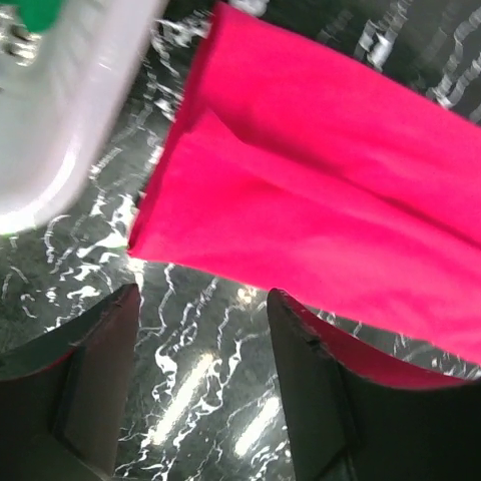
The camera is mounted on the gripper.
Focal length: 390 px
Relative to the hand, does the basket at x=1, y=110 fall on the left or right?
left
Relative to the hand, does the crimson cloth at x=311, y=179 fall on the left or right?
right
how far ahead along the gripper direction is the crimson cloth at x=311, y=179
Answer in centimetres. No need to be exact.
11
How much further along its pointing direction must the tool tip go to reach the level of the basket at x=1, y=110? Answer in centimetres. No need to be exact.
8
